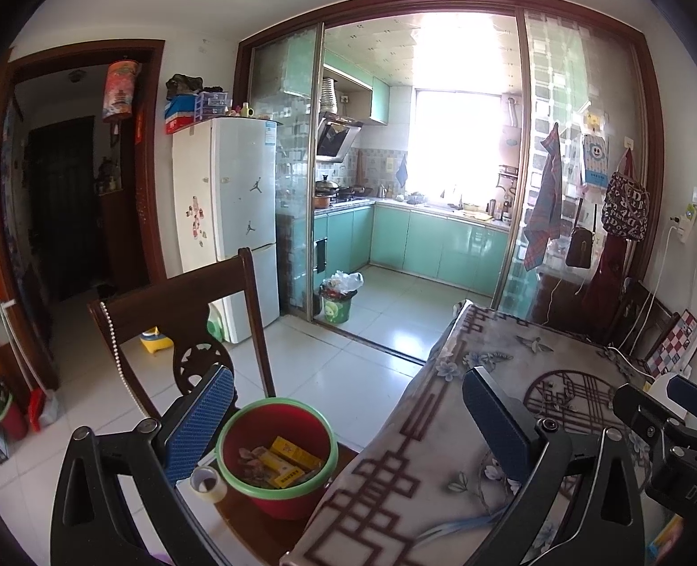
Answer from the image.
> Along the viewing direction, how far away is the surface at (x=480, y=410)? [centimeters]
9.2 centimeters
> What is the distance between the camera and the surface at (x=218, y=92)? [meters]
1.236 meters
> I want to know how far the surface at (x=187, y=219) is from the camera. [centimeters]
153.5 centimeters
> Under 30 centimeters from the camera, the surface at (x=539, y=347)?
No
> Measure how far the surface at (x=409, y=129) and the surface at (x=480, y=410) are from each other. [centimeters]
356.1 centimeters
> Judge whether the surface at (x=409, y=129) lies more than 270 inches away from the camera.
No
